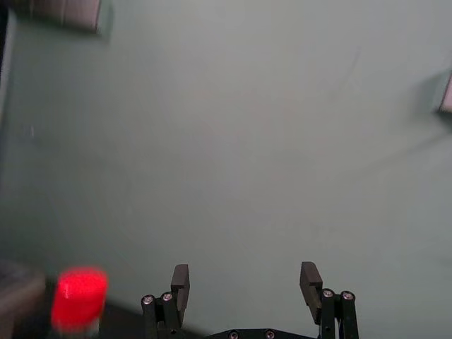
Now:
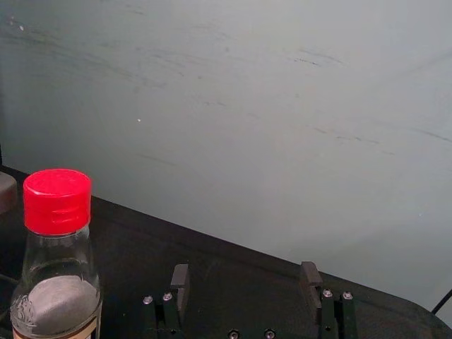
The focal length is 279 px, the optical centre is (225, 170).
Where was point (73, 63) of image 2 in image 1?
[73, 160]
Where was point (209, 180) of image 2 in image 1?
[194, 270]
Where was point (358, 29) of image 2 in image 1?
[319, 137]
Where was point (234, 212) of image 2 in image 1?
[218, 303]
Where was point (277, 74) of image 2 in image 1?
[255, 172]
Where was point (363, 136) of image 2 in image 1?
[335, 226]
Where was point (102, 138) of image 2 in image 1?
[90, 228]
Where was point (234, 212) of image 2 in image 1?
[218, 304]
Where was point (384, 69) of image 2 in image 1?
[344, 168]
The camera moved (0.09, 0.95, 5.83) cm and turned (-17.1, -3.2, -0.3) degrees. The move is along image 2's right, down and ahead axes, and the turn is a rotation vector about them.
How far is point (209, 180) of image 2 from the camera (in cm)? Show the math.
In image 1: (194, 270)
Lens distortion: small
Without the rotation = (194, 270) rotated by (17.1, 3.2, 0.3) degrees = (211, 182)
Disparity in x = 211 - 209 = 2 px, too small to triangulate
Estimated depth ≈ 71.0 cm
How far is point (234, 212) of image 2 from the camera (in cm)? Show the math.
In image 1: (218, 303)
Lens distortion: small
Without the rotation = (218, 303) rotated by (17.1, 3.2, 0.3) degrees = (233, 211)
Disparity in x = 233 - 234 = -1 px, too small to triangulate
Estimated depth ≈ 73.2 cm
